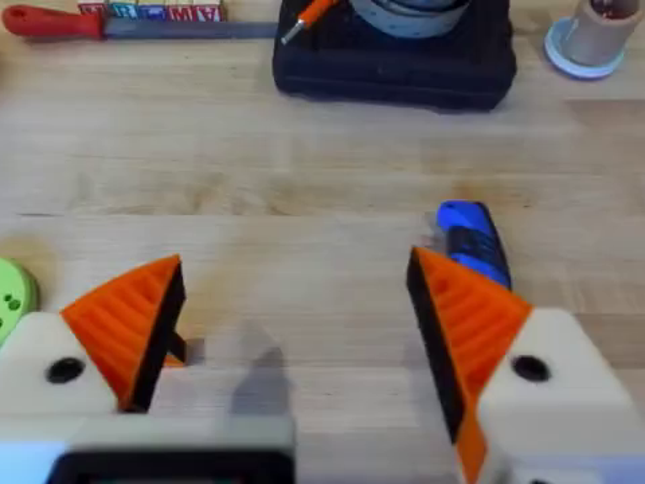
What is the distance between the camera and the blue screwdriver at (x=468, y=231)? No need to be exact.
about 17 in
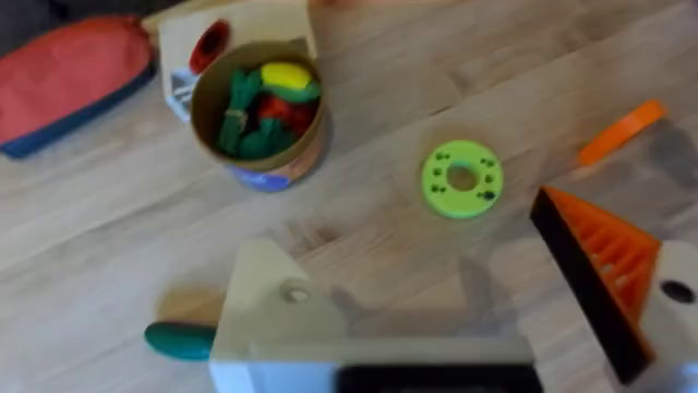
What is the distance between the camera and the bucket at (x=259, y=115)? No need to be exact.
about 18 in
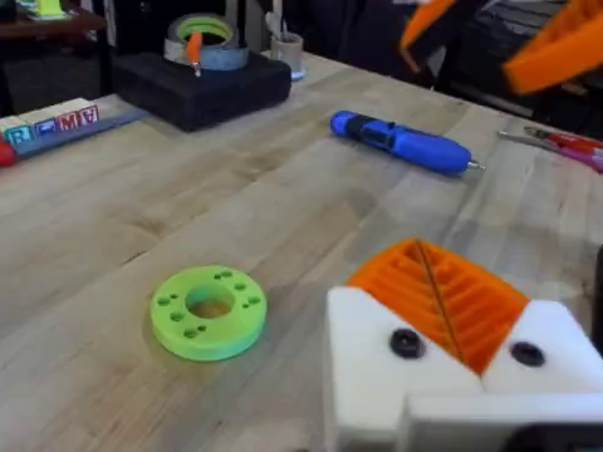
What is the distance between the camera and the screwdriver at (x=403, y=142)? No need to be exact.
about 25 in
